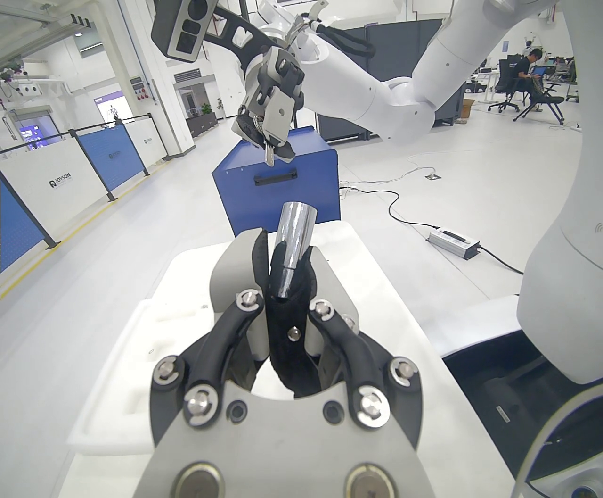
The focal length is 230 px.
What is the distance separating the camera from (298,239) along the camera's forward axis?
12.0cm

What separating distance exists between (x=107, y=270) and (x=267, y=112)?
238.1cm

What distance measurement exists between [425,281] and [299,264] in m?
1.35

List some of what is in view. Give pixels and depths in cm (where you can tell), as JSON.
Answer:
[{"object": "lock", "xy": [293, 240], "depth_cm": 11.9}, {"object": "key", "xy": [269, 158]}]

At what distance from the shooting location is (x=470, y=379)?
0.59 metres

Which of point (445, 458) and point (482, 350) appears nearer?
point (445, 458)

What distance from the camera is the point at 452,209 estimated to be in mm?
1766

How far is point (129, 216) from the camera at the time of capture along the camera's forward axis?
2965 mm

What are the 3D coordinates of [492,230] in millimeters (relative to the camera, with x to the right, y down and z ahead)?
(1397, -154, 1478)

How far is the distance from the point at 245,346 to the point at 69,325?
205.8 centimetres

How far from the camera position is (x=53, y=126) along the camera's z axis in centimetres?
387.8

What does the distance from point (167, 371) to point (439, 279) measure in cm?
144.7

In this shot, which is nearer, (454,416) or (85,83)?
(454,416)

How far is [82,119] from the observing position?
4.66m

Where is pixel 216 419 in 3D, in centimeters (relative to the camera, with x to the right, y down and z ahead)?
(-1.9, 4.3, 5.7)

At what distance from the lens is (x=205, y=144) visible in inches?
249.11

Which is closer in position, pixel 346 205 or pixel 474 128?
pixel 346 205

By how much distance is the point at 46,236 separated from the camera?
101.12 inches
